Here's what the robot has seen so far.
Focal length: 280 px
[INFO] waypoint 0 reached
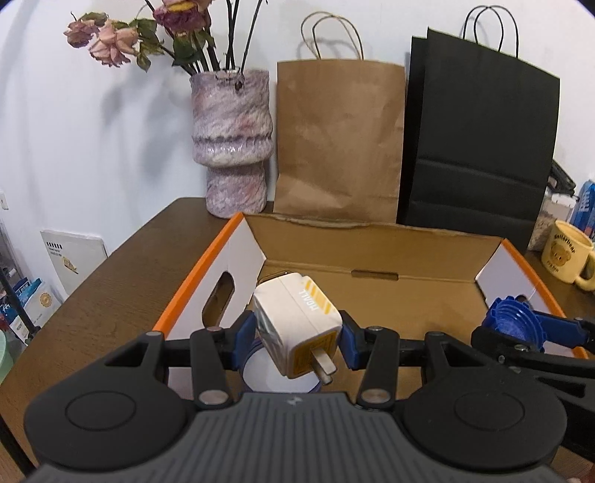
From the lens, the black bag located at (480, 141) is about 0.316 metres away.
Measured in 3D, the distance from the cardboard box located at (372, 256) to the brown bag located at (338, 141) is 0.194 metres.
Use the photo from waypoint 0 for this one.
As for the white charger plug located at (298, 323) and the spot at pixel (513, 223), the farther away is the spot at pixel (513, 223).
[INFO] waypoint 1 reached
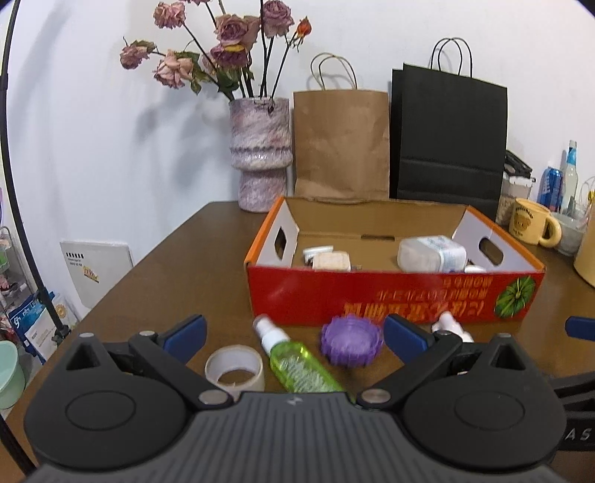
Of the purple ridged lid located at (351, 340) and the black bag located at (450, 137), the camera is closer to the purple ridged lid.
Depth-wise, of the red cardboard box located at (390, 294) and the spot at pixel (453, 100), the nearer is the red cardboard box located at (390, 294).
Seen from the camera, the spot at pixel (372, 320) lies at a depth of 0.255 metres.
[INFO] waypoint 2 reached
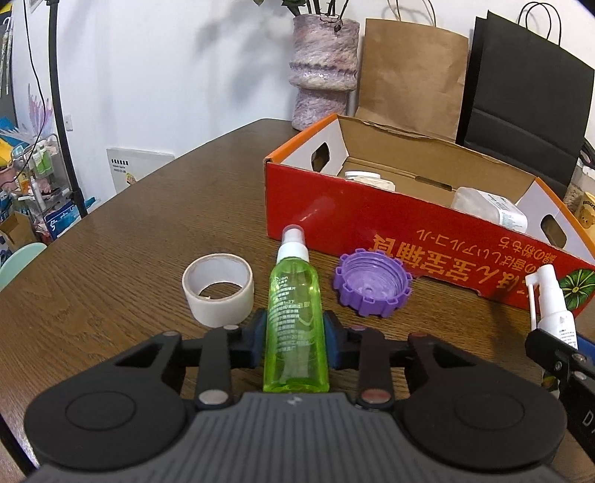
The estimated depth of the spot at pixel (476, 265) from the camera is 0.178 metres.
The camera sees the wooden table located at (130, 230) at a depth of 0.238 metres.
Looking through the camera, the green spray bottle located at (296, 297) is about 0.144 metres away.
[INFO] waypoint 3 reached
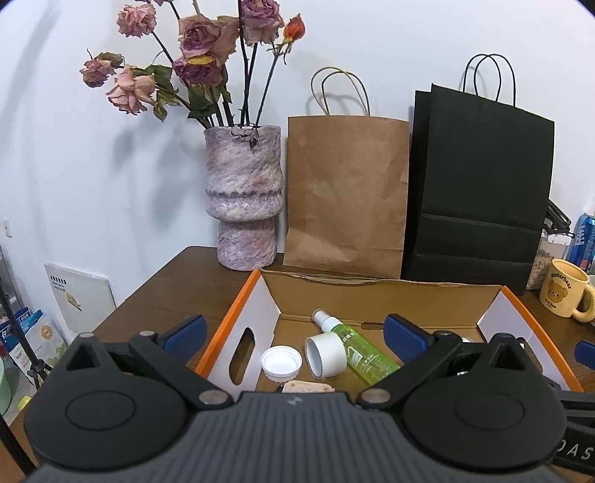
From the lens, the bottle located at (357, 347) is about 0.261 metres away.
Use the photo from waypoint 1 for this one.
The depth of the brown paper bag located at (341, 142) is 0.542 metres.
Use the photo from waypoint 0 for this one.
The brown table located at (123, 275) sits 0.313 metres from the camera.
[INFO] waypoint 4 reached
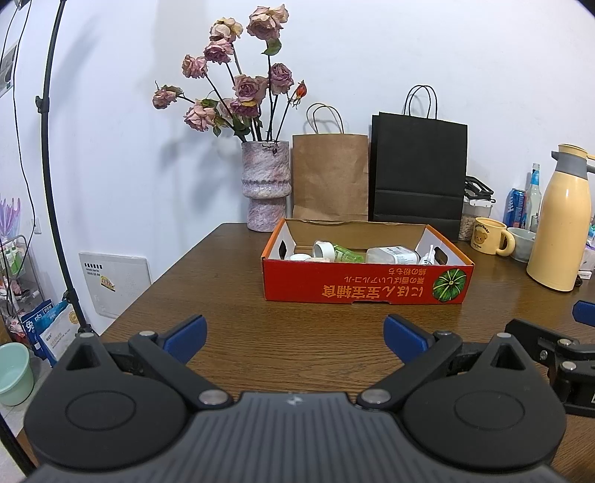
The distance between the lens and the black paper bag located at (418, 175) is 0.640 metres.
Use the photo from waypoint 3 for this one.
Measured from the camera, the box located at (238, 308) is 0.253 metres away.
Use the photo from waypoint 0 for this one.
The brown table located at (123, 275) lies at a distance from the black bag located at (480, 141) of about 0.529 metres.
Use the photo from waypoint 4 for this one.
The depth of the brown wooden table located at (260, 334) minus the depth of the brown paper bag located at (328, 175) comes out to -0.371 metres.
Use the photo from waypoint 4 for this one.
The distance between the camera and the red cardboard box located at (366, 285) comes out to 0.390 metres.
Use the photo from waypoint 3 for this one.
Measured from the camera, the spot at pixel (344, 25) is 0.377 metres away.
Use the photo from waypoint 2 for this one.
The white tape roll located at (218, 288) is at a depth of 0.189 metres.
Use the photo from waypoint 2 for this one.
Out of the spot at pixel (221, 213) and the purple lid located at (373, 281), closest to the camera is the purple lid located at (373, 281).
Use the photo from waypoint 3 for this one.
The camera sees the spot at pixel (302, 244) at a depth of 0.484 metres.
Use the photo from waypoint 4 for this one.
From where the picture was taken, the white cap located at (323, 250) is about 0.505 metres away.
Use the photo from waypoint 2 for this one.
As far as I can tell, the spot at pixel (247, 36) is 0.519 metres from the camera.
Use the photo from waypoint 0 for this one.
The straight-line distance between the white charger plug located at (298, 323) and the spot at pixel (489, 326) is 0.126 metres.
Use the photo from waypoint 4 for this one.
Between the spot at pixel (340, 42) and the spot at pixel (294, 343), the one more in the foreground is the spot at pixel (294, 343).
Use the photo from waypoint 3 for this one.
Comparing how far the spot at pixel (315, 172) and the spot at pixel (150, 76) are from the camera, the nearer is the spot at pixel (150, 76).
